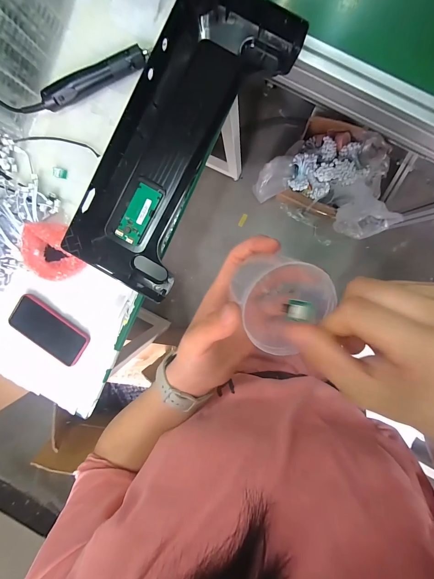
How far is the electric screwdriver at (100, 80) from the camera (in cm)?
50.0
